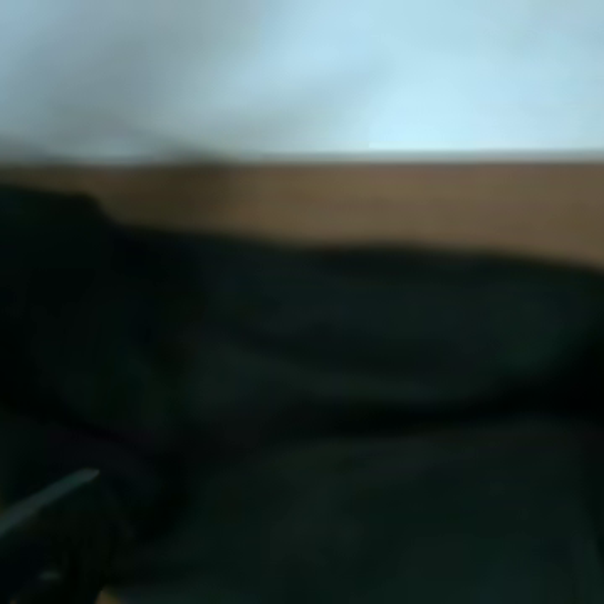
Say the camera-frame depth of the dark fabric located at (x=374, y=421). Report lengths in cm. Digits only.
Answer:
37.0
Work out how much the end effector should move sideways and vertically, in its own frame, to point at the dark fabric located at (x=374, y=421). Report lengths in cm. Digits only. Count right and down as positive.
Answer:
+0.6, +15.8
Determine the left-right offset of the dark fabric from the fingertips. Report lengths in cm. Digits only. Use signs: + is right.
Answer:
+0.6
